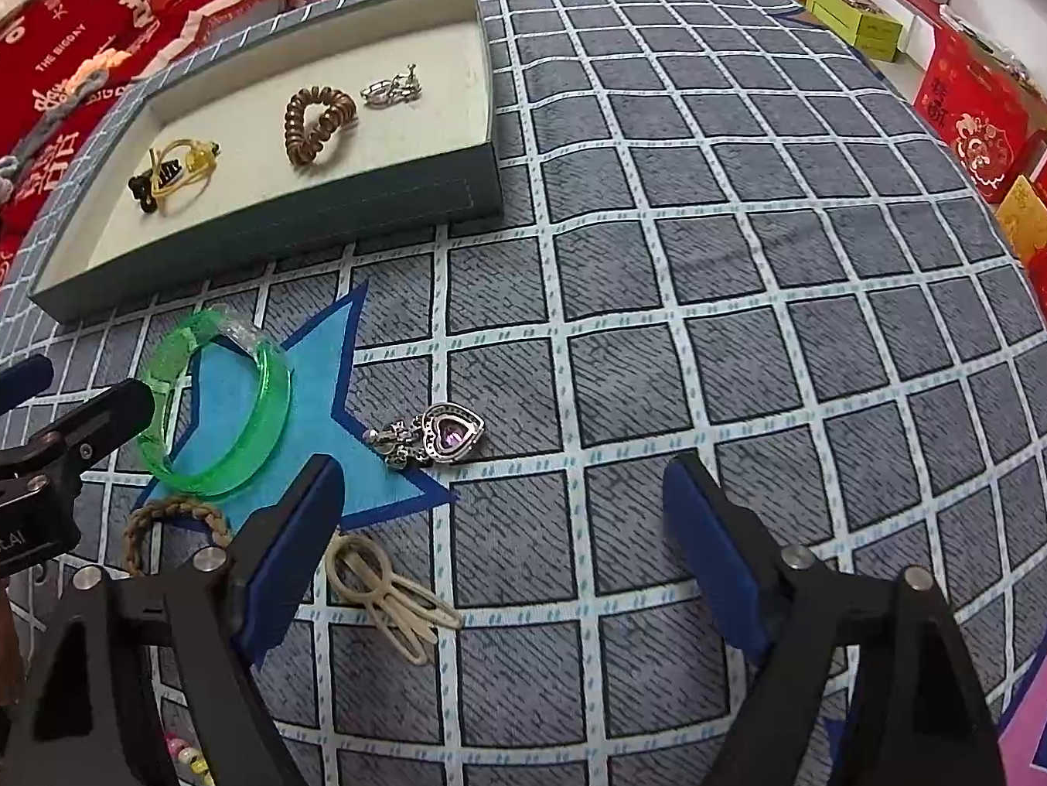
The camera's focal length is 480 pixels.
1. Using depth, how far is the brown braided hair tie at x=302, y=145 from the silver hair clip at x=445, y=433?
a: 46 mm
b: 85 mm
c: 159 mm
c
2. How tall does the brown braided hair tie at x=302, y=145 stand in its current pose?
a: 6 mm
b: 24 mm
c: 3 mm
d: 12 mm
b
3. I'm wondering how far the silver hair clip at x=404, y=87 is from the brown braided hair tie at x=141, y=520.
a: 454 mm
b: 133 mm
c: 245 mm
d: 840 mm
c
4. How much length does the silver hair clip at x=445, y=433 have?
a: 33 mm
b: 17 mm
a
